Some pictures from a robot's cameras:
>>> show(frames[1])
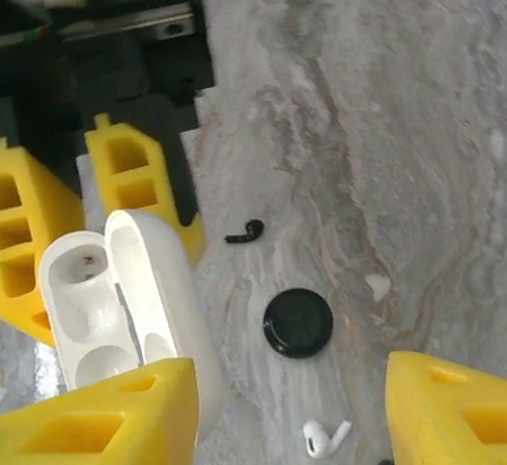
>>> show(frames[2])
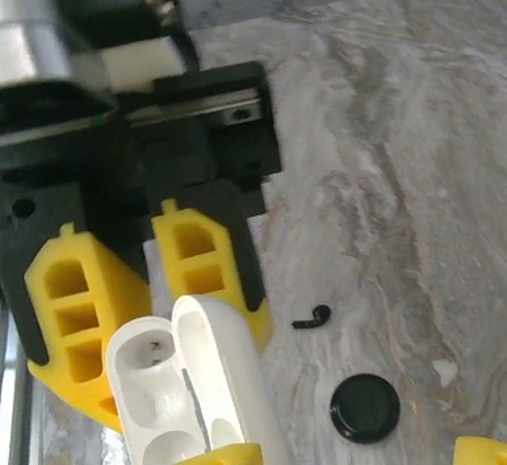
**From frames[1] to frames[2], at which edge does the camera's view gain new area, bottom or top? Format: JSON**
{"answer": "top"}

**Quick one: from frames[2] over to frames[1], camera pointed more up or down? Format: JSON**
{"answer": "down"}

